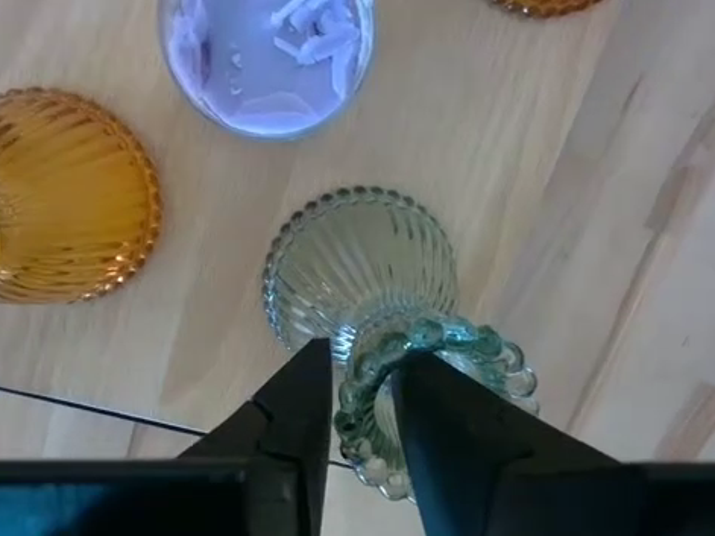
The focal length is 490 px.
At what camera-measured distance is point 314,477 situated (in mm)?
70

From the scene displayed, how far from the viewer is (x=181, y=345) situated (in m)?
0.173

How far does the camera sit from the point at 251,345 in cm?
17.8

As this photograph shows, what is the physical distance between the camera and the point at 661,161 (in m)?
0.234

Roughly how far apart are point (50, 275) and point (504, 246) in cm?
14.9

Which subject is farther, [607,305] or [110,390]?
[607,305]

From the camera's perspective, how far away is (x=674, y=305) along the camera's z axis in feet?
0.838

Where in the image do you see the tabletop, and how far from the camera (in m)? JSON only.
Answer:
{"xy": [650, 195], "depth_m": 0.238}

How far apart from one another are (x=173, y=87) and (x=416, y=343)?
0.115 meters

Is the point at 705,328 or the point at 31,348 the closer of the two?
the point at 31,348

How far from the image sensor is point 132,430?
8.85 inches

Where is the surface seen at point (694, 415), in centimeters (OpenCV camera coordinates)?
(18.0, 7.9, 27.6)

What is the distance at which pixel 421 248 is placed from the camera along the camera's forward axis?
164 millimetres

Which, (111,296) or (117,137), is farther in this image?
(111,296)

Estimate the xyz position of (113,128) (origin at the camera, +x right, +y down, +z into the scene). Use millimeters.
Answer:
(-75, -43, 145)

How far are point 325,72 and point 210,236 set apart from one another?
69 mm

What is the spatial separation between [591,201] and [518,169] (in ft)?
0.250

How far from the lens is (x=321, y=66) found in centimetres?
12.6

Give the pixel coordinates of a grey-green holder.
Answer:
(363, 278)
